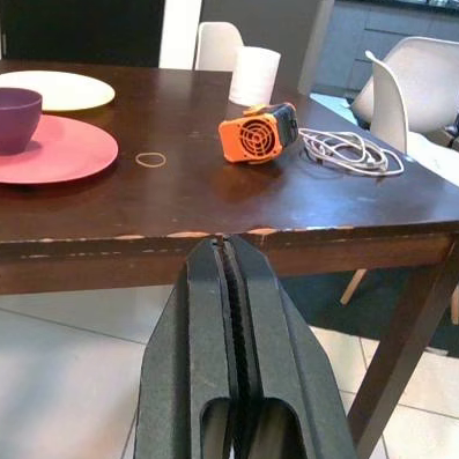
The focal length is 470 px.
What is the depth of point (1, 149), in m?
0.551
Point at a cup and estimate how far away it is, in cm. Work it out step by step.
Position in the image: (256, 66)
Opposite edges: (232, 72), (274, 81)
Span in pixels = sqrt((274 - 232)^2 + (81 - 72)^2) = 43 px
Physical span ≈ 7.9 cm
Depth = focal length * physical span / span in pixels = 470 * 7.9 / 43 = 86.3 cm
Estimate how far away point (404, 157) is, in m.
0.702
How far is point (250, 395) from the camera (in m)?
0.067
